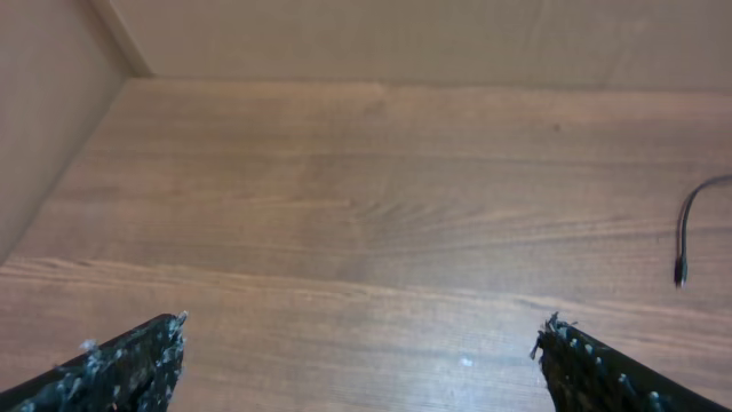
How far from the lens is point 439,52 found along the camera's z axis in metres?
0.606

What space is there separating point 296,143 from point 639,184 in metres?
0.508

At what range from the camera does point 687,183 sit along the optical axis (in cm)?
51.3

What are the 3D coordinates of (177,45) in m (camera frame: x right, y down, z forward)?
(-0.335, -0.287, 0.652)

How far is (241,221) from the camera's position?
524 mm

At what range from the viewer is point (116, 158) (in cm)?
60.5

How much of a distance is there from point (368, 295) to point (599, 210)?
0.333 m

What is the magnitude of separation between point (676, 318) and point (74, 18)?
0.974 meters

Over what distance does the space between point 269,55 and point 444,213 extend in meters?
0.414

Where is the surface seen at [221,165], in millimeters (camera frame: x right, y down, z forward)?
(-229, -66, 582)

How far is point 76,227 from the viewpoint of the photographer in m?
0.535

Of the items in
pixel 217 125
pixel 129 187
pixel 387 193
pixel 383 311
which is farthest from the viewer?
pixel 217 125

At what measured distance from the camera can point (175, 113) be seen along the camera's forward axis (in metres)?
0.653

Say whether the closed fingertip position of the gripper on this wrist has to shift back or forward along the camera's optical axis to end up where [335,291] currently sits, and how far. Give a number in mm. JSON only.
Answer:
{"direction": "forward", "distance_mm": 365}

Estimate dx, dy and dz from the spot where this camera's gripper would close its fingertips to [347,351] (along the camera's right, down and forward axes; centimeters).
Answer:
(-2.2, 13.1, 32.6)

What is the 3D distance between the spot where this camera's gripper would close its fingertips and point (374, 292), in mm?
368

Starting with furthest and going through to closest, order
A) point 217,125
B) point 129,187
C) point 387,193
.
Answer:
point 217,125
point 129,187
point 387,193

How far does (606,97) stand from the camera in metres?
0.612

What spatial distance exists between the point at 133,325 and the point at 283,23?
48.9cm

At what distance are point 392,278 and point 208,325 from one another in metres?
0.231

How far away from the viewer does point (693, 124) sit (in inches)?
22.45

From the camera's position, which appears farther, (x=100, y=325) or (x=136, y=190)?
(x=136, y=190)

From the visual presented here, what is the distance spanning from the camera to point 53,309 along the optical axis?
46.9 cm

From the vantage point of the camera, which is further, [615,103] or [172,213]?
[615,103]

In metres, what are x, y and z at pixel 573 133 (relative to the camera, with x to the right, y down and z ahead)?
(0.322, -0.115, 0.575)

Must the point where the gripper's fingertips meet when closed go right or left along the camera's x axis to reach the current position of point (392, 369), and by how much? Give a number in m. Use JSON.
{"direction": "right", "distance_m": 0.029}
